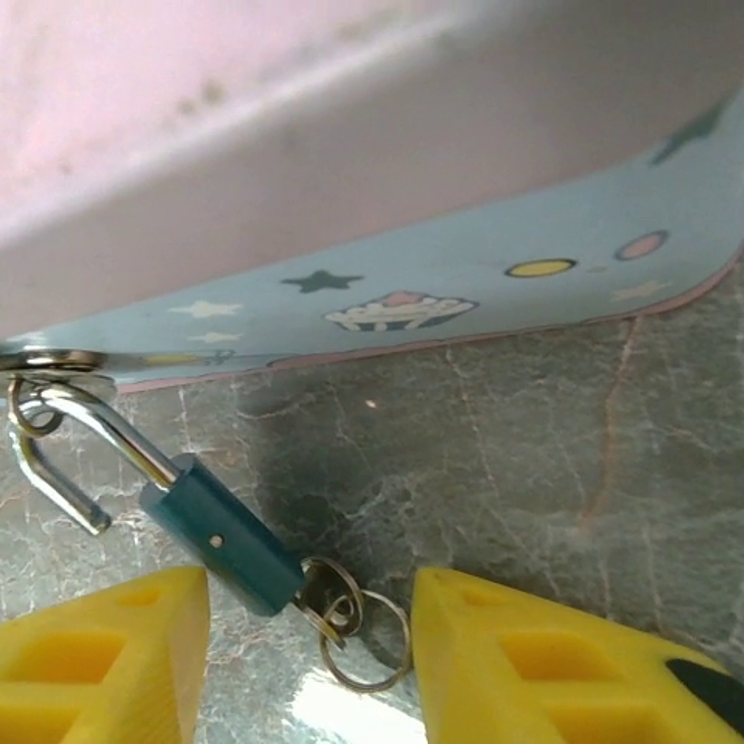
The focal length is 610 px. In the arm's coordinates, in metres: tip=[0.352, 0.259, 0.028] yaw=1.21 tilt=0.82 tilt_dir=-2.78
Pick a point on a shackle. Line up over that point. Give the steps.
Shackle: pixel (79, 450)
Going straight down, the gripper lands at: (349, 582)
Gap right in the picture ≈ -0.075 m
Gap up in the picture ≈ 0.021 m
Picture right, in the arm's axes = (cos(yaw), sin(yaw)) = (cos(1.21), sin(1.21)) = (0.353, 0.936)
Picture up, in the arm's axes = (-sin(yaw), cos(yaw)) = (-0.936, 0.353)
Move = gap right * picture right + gap up * picture up = -0.075 * (0.353, 0.936) + 0.021 * (-0.936, 0.353) = (-0.046, -0.063) m
Target = tip + move = (0.352, 0.259) + (-0.046, -0.063) = (0.306, 0.196) m
Length of the move = sqrt((-0.046)^2 + (-0.063)^2) = 0.078 m
Lined up before moving (within 0.02 m)? 0.078 >= 0.02, so no
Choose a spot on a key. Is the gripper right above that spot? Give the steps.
Key: pixel (315, 589)
Going straight down, the gripper lands at: (349, 582)
Gap right in the picture ≈ -0.007 m
Gap up in the picture ≈ -0.003 m
Picture right, in the arm's axes = (cos(yaw), sin(yaw)) = (cos(1.21), sin(1.21)) = (0.353, 0.936)
Picture up, in the arm's axes = (-sin(yaw), cos(yaw)) = (-0.936, 0.353)
Move = gap right * picture right + gap up * picture up = -0.007 * (0.353, 0.936) + (-0.003) * (-0.936, 0.353) = (0.000, -0.008) m
Target = tip + move = (0.352, 0.259) + (0.000, -0.008) = (0.352, 0.251) m
Length of the move = sqrt(0.000^2 + (-0.008)^2) = 0.008 m
Lined up (within 0.02 m)? 0.008 < 0.02, so yes
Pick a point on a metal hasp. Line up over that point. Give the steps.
Metal hasp: pixel (41, 369)
Going straight down, the gripper lands at: (349, 582)
Gap right in the picture ≈ -0.020 m
Gap up in the picture ≈ 0.033 m
Picture right, in the arm's axes = (cos(yaw), sin(yaw)) = (cos(1.21), sin(1.21)) = (0.353, 0.936)
Picture up, in the arm's axes = (-sin(yaw), cos(yaw)) = (-0.936, 0.353)
Move = gap right * picture right + gap up * picture up = -0.020 * (0.353, 0.936) + 0.033 * (-0.936, 0.353) = (-0.038, -0.007) m
Target = tip + move = (0.352, 0.259) + (-0.038, -0.007) = (0.314, 0.252) m
Length of the move = sqrt((-0.038)^2 + (-0.007)^2) = 0.039 m
Lined up before moving (within 0.02 m)? 0.039 >= 0.02, so no
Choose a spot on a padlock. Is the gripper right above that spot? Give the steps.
Padlock: pixel (219, 535)
Going straight down, the gripper lands at: (349, 582)
Gap right in the picture ≈ -0.013 m
Gap up in the picture ≈ 0.008 m
Picture right, in the arm's axes = (cos(yaw), sin(yaw)) = (cos(1.21), sin(1.21)) = (0.353, 0.936)
Picture up, in the arm's axes = (-sin(yaw), cos(yaw)) = (-0.936, 0.353)
Move = gap right * picture right + gap up * picture up = -0.013 * (0.353, 0.936) + 0.008 * (-0.936, 0.353) = (-0.012, -0.009) m
Target = tip + move = (0.352, 0.259) + (-0.012, -0.009) = (0.340, 0.250) m
Length of the move = sqrt((-0.012)^2 + (-0.009)^2) = 0.015 m
Lined up (within 0.02 m)? 0.015 < 0.02, so yes
